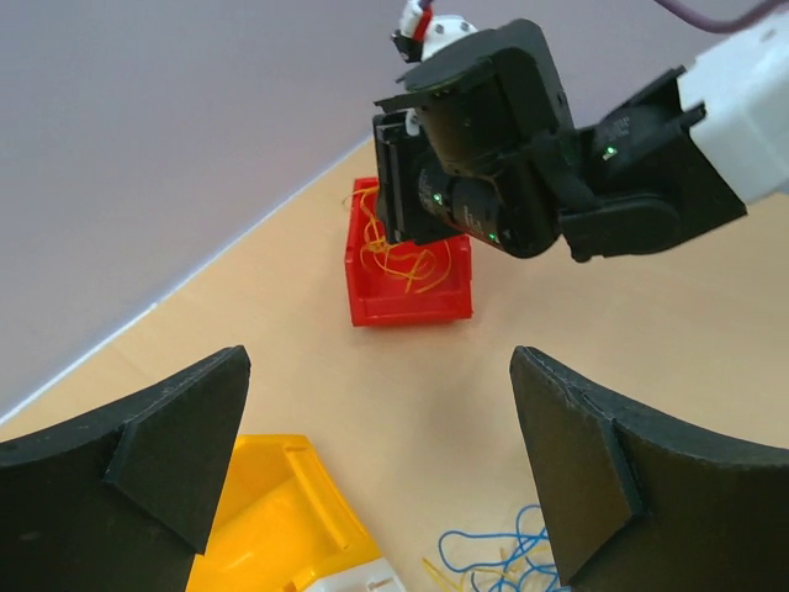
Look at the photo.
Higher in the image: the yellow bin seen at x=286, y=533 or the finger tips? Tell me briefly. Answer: In the image, the finger tips appear higher than the yellow bin seen at x=286, y=533.
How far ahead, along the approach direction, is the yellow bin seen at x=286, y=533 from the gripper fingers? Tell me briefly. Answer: 1.6 cm from the fingertips.
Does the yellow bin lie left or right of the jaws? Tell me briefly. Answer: Left, I think.
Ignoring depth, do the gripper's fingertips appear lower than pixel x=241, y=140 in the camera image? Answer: Yes.
